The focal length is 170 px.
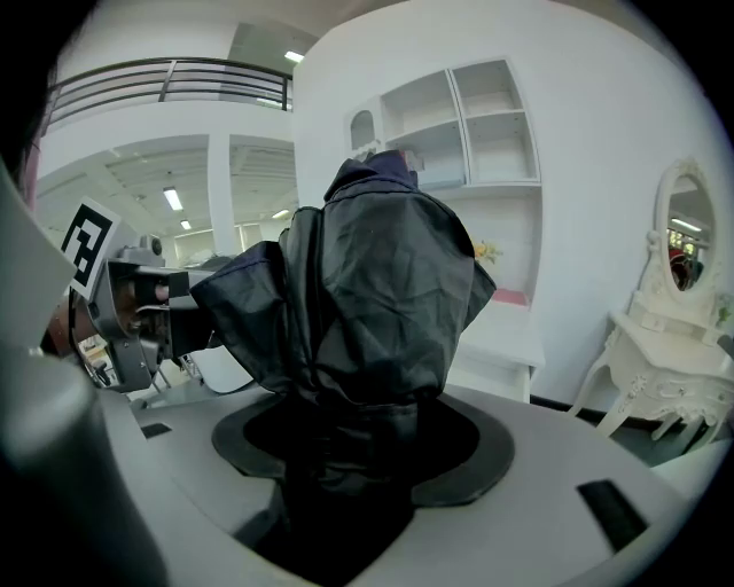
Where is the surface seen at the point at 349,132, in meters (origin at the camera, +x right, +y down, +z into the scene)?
(-0.108, -0.983, 0.830)

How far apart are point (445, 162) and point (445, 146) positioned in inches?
3.58

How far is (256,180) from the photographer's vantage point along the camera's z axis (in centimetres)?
236.7

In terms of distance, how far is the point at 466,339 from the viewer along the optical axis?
0.471 m

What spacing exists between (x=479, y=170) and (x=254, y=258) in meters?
1.069

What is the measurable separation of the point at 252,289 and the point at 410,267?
0.235 feet

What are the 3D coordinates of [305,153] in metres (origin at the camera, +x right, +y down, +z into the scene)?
(-0.631, -1.446, 1.443)

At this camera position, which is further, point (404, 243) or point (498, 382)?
point (498, 382)

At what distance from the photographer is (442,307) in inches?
2.88

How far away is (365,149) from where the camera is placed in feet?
2.662

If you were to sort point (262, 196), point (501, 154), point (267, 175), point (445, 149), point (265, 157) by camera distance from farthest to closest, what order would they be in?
point (262, 196)
point (267, 175)
point (265, 157)
point (445, 149)
point (501, 154)

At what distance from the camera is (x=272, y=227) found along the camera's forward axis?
4565 millimetres

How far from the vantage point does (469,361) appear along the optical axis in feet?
1.711

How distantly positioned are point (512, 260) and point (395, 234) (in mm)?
994

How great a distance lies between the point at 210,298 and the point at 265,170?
10.297 ft

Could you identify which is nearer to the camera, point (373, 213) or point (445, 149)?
point (373, 213)

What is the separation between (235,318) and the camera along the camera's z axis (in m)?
0.071

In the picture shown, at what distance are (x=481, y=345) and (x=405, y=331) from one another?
497 mm

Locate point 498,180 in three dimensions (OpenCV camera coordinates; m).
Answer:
(0.511, -0.440, 0.508)

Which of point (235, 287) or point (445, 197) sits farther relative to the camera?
point (445, 197)

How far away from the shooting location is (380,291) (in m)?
0.069

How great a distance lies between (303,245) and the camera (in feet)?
0.241

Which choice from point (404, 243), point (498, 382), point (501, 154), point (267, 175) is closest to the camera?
point (404, 243)
